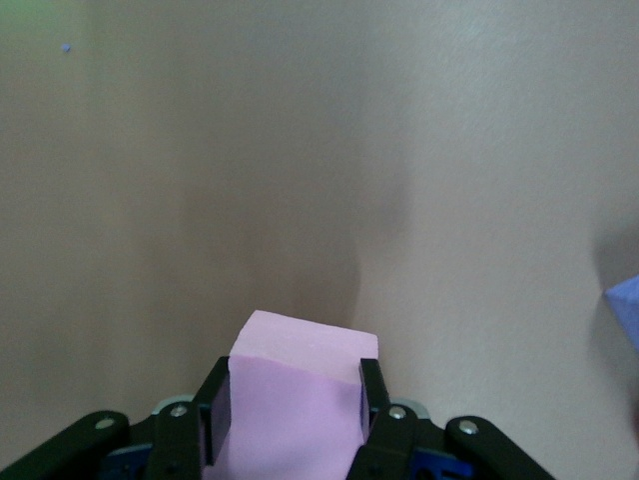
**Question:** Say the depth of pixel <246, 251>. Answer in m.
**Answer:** ~0.266 metres

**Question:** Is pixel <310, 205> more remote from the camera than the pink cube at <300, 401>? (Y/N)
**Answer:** Y

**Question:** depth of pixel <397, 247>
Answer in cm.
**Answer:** ~24.8 centimetres

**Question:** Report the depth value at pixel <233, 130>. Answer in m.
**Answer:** ~0.265 metres

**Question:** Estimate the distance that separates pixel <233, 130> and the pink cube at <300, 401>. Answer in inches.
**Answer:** ~7.5 inches

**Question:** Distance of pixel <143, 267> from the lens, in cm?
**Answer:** ~27.9 centimetres

